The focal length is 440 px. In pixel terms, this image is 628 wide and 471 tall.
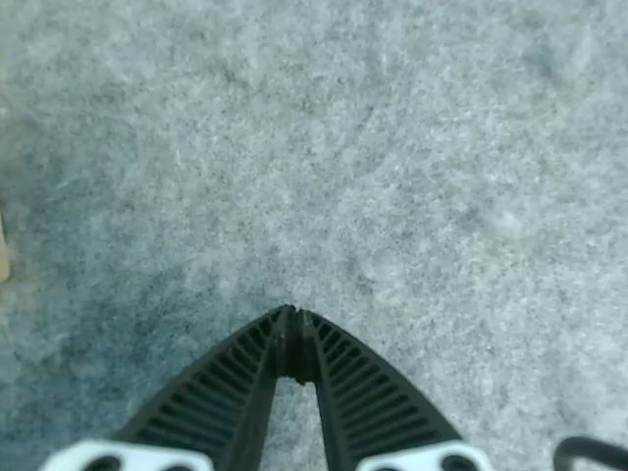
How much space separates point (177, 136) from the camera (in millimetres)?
147

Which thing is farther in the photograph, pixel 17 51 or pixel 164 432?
pixel 17 51

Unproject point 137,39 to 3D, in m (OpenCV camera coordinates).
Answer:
(-0.064, -0.067, 0.153)

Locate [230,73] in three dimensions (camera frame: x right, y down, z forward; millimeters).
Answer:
(-32, -55, 150)

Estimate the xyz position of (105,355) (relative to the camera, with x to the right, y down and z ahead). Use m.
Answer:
(-0.067, 0.037, 0.136)

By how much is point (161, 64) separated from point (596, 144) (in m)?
0.145

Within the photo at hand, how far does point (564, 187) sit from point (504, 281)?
36 mm

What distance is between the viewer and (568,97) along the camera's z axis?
0.473 feet

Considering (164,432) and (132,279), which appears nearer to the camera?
(164,432)

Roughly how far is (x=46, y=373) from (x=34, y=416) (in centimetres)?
1.3

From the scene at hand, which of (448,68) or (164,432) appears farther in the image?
(448,68)

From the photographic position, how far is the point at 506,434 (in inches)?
5.06

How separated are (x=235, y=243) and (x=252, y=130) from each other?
38mm

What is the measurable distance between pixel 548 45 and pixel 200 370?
0.146 meters

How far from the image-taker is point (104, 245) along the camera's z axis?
0.466ft

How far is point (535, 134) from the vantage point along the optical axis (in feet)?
0.468

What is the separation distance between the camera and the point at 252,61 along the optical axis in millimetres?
150

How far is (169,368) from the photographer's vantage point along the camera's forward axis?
13.5 centimetres

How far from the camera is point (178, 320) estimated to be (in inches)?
5.41

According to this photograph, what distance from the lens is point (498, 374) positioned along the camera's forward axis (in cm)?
13.1

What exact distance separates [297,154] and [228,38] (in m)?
0.048
